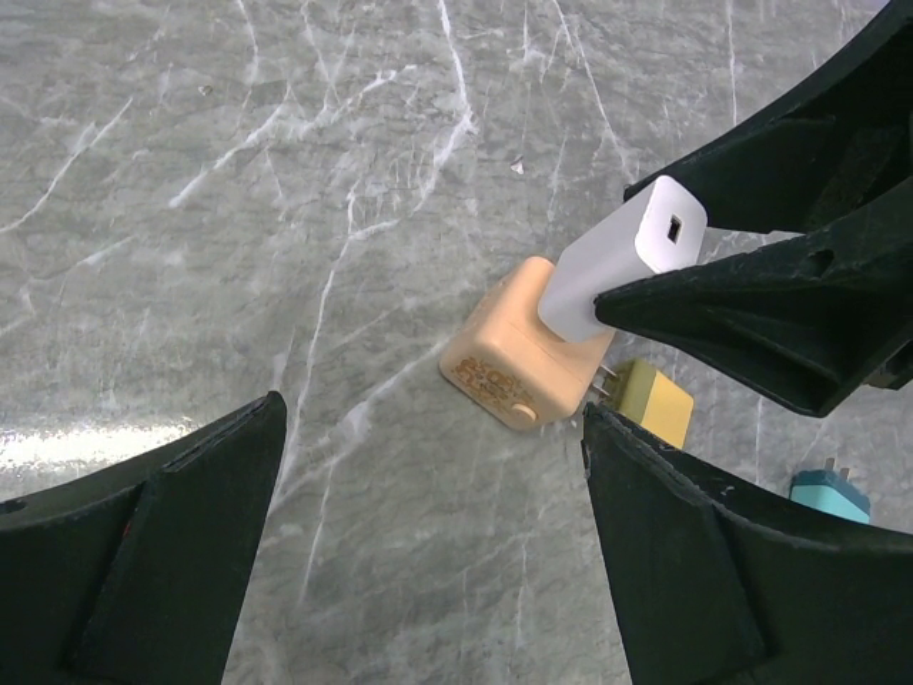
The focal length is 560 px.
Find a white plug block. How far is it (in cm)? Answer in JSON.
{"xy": [651, 236], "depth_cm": 18.7}
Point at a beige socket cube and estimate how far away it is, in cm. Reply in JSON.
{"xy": [531, 377], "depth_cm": 24.1}
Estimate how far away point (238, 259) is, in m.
0.261
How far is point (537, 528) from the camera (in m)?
0.283
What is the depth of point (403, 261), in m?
0.295
